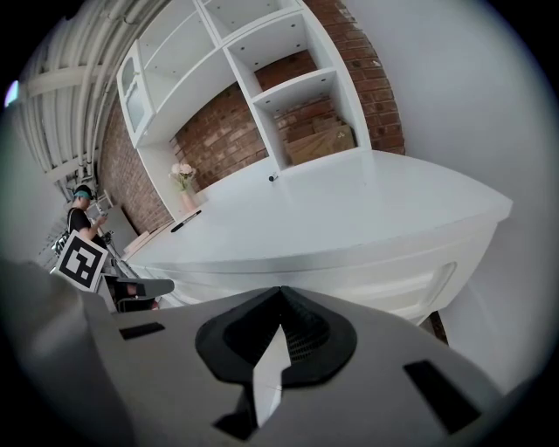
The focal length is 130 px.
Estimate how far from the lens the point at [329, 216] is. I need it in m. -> About 0.12 meters
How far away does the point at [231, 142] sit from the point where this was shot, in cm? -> About 67 centimeters
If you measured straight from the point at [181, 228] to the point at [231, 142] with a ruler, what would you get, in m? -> About 0.58 meters
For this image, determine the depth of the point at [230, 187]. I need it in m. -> About 0.74 meters
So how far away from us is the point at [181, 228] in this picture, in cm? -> About 34 centimeters
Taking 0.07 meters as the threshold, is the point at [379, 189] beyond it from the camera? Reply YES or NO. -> YES
